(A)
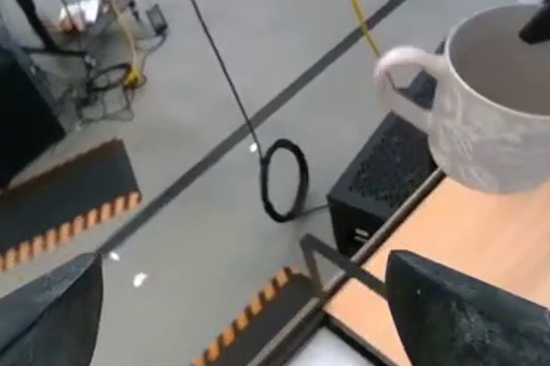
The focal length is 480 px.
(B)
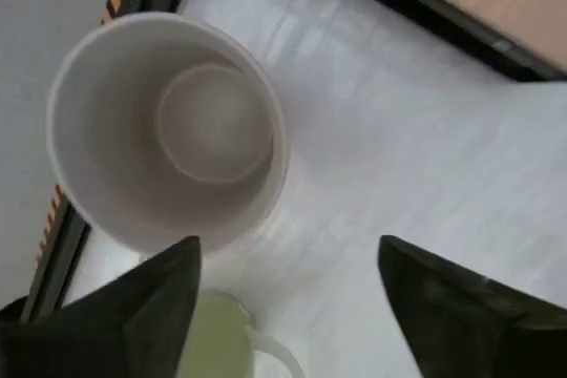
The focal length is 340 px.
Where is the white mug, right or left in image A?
Right
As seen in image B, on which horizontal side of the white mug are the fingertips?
Right
